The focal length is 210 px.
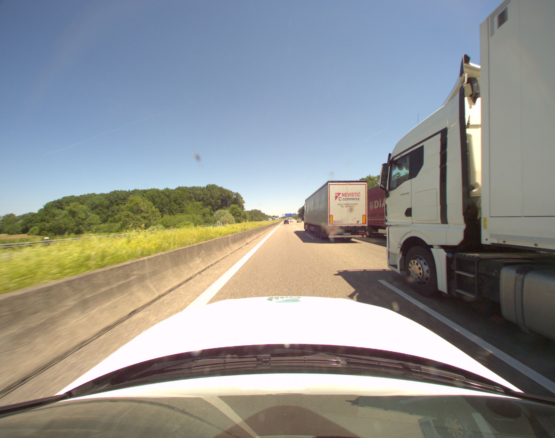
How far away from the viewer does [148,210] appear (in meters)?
69.2

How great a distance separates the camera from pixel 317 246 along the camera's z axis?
12.5m

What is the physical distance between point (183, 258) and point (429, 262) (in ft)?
18.6

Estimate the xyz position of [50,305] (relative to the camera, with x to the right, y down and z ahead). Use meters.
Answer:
(-2.69, 1.01, 2.42)

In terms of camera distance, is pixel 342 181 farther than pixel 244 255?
Yes

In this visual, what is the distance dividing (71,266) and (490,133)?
629cm

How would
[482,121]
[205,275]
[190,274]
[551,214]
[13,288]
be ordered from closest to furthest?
[551,214], [13,288], [482,121], [190,274], [205,275]

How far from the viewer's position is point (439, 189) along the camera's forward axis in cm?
354

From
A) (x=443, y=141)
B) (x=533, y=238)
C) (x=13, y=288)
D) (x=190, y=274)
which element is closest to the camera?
(x=533, y=238)

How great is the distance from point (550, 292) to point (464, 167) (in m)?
1.76

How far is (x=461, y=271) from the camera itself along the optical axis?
10.7ft

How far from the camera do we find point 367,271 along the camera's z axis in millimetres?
6284

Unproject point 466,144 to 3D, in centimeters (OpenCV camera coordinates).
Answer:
(272, -106, 305)

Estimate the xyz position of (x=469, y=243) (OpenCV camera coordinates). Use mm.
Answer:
(2697, 367, 2983)

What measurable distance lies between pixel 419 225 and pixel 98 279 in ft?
18.3

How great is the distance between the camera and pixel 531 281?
7.59 ft

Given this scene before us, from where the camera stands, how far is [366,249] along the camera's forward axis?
1074cm

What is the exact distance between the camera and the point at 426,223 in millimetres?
3889

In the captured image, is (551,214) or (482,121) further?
(482,121)

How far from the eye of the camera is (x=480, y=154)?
111 inches

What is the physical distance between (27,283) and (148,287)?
160 centimetres

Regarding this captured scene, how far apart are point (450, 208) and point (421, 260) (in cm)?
119

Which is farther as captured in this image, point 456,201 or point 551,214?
point 456,201
